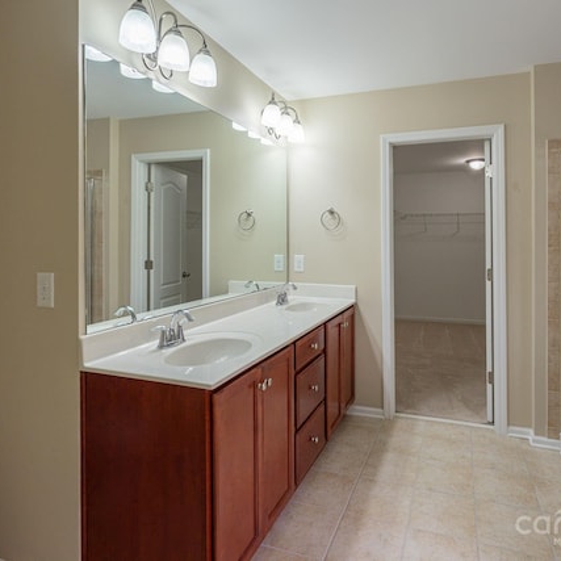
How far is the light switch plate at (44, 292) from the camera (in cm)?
140.6
